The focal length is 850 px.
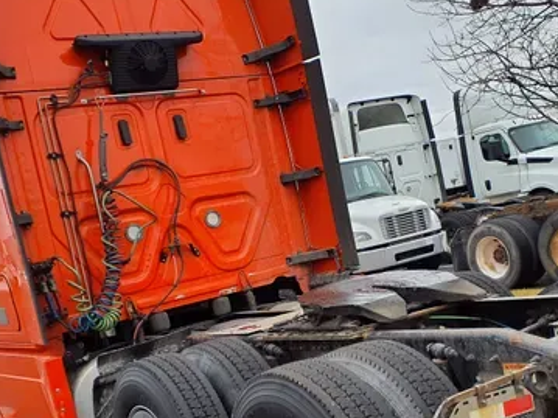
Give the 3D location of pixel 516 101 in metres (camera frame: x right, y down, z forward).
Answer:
(1.85, -0.83, 6.54)

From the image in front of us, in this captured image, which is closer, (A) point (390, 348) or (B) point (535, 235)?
(A) point (390, 348)

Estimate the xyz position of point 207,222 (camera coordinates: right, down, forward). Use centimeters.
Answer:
(-48, 10, 579)

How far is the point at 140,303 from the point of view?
5.47 metres

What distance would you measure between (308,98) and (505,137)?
10.7 metres

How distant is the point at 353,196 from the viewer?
14.2 metres

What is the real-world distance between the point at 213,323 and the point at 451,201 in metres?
11.6

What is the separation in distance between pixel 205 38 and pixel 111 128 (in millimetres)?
967

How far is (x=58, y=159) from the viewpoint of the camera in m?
5.42

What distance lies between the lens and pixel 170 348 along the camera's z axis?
203 inches

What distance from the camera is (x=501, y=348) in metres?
3.30

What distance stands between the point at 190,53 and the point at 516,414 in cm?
384

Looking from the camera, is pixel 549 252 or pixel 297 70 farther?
pixel 549 252

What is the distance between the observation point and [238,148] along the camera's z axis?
598 cm

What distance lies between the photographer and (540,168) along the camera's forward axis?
15.1 m

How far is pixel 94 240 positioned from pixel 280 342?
1651 millimetres

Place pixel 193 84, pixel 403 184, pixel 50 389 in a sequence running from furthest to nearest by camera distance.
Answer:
pixel 403 184, pixel 193 84, pixel 50 389

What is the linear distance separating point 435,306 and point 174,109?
2.38m

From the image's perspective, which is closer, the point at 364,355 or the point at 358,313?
the point at 364,355

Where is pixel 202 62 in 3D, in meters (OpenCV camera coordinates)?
(-0.52, -1.00, 5.98)

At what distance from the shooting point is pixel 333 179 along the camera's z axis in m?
5.97

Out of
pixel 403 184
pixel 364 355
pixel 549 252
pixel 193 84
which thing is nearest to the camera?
pixel 364 355

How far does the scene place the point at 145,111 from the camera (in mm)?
5728
